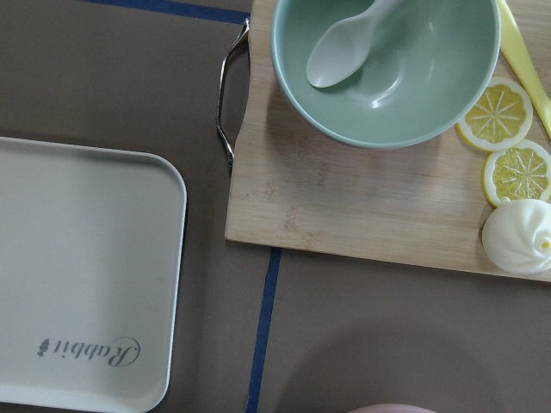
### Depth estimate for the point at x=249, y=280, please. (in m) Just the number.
0.340

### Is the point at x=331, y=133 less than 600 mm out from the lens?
yep

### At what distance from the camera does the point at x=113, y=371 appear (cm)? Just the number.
34.4

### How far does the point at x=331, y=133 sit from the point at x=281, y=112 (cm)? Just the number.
8.2

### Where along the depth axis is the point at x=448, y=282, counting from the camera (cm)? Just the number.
33.6

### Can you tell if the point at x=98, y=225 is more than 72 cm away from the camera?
nope

